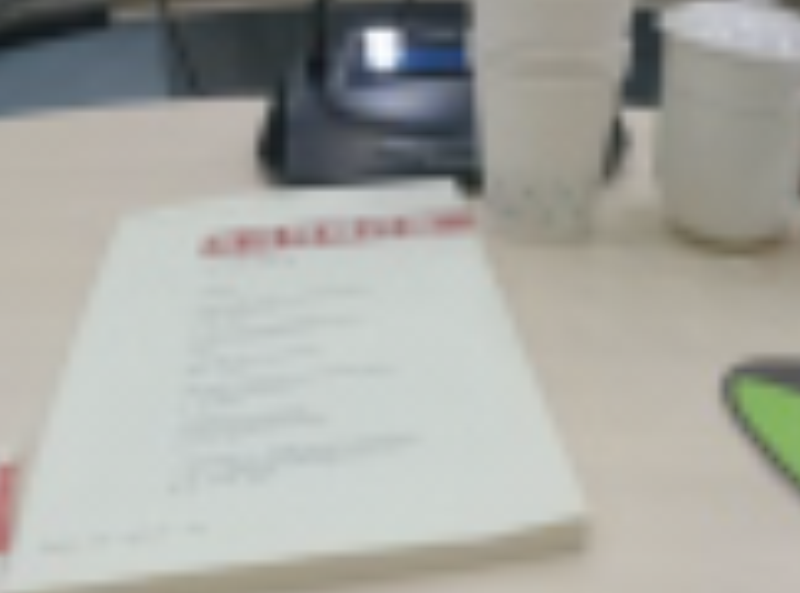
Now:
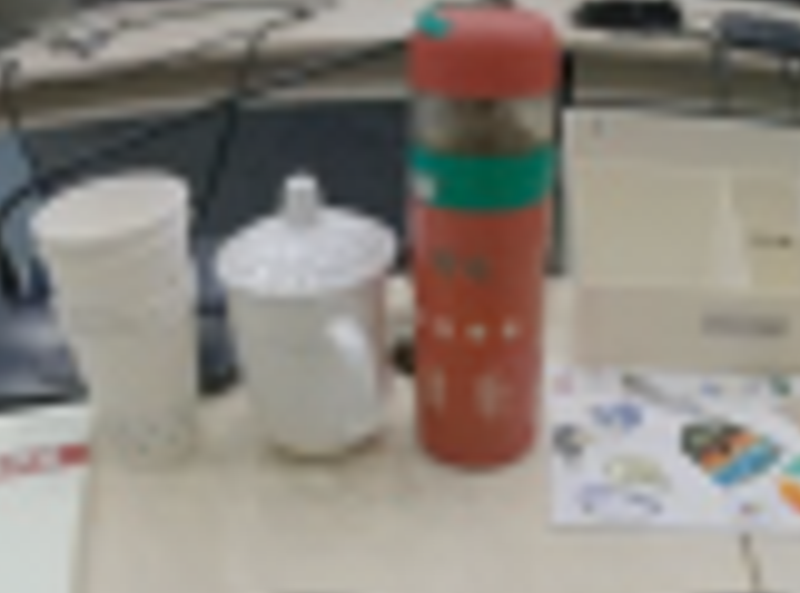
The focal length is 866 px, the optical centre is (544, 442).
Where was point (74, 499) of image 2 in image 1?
[477, 258]
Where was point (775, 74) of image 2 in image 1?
out of view
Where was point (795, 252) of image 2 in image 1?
out of view
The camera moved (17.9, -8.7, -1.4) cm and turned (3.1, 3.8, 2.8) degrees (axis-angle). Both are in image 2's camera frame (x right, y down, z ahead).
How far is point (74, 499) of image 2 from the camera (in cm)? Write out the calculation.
Same point in image 1: (477, 258)
Lens distortion: too large to triangulate
Estimated depth ≈ 38.9 cm
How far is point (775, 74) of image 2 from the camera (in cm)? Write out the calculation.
Same point in image 1: out of view, so can't triangulate
Estimated depth ≈ 140.0 cm
